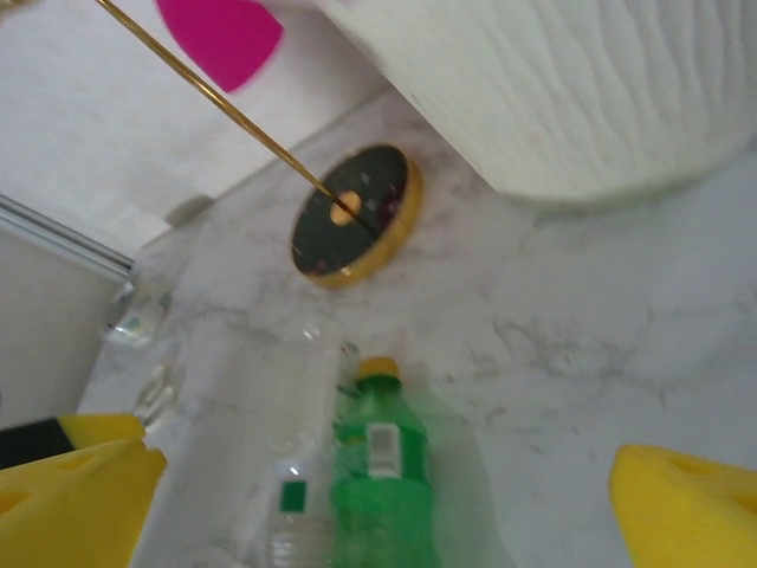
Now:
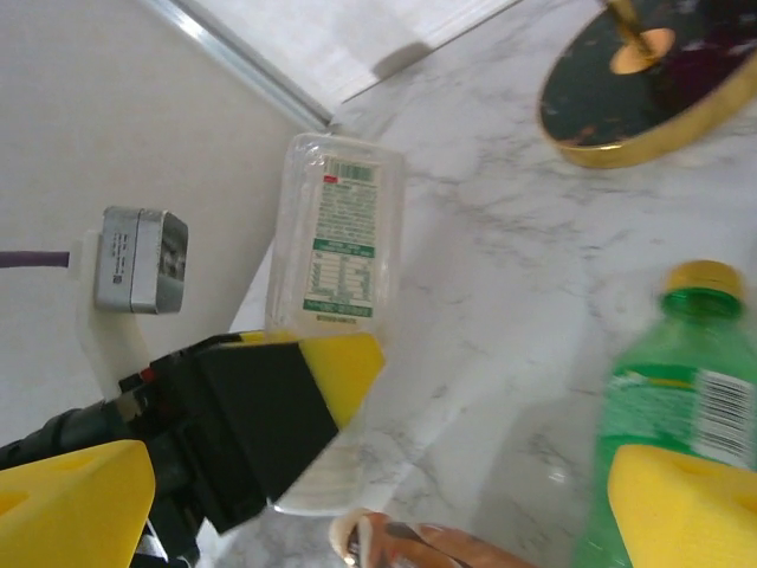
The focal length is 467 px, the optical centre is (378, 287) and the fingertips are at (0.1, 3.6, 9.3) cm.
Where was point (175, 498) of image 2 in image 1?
out of view
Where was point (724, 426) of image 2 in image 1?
[383, 455]
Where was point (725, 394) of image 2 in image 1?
[382, 436]
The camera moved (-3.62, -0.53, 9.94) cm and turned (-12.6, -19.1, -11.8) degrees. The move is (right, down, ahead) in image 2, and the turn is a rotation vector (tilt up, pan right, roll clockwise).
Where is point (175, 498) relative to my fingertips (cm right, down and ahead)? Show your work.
Match in image 1: out of view, so can't triangulate
Estimated depth ≈ 15.6 cm
Right of the camera = (x - centre x) · depth / focal length = (175 - 378) · 15.6 / 467 = -6.8 cm
Down from the camera = (y - centre y) · depth / focal length = (498 - 287) · 15.6 / 467 = 7.0 cm
Offset = (right, down, depth) - fingertips = (-6.8, 7.0, 15.6) - (0.1, 3.6, 9.3) = (-6.9, 3.4, 6.3) cm
Between the fingers? no
